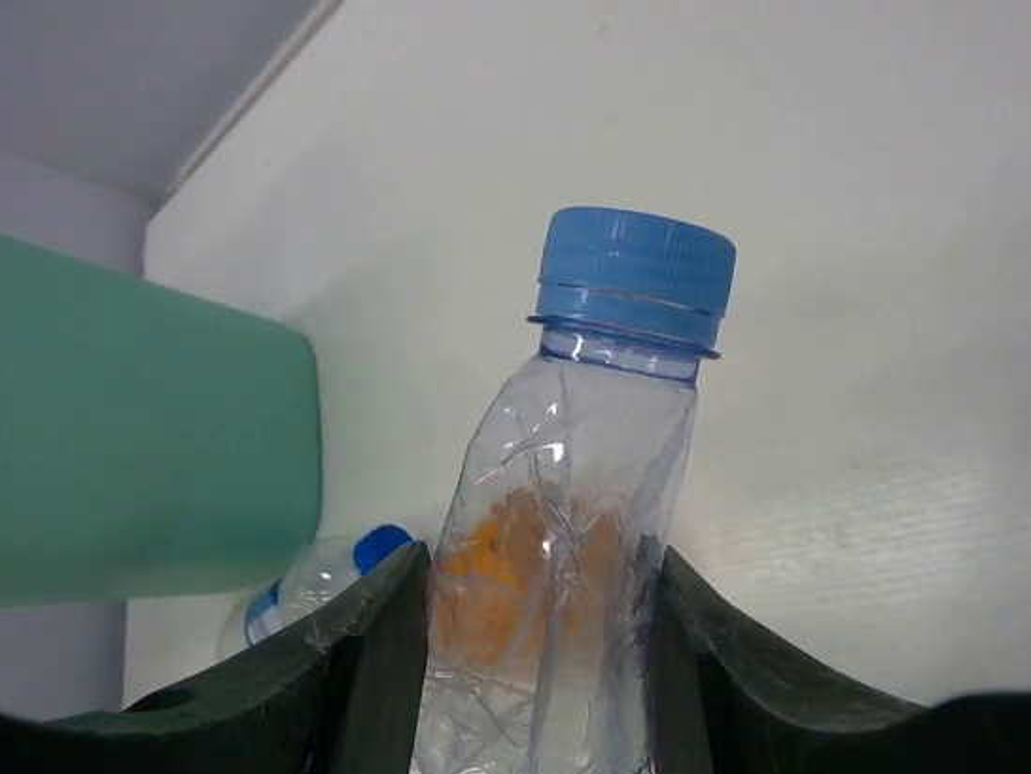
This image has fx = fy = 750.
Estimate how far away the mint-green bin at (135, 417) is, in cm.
45.1
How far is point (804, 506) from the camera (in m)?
0.263
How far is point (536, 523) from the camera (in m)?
0.123
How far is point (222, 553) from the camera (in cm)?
45.0
